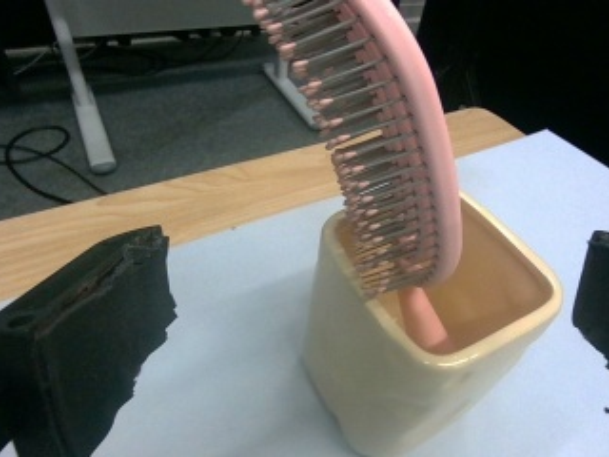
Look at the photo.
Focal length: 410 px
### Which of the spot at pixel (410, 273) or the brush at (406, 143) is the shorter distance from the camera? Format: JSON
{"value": "brush at (406, 143)"}

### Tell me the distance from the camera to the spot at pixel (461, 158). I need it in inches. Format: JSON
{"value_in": 16.5}

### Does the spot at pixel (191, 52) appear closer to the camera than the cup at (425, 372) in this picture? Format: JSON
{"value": false}

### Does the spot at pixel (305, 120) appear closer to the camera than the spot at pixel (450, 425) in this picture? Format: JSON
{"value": false}

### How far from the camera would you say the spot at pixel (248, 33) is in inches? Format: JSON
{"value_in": 80.4}

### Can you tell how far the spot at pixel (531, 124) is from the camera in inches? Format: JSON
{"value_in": 46.7}

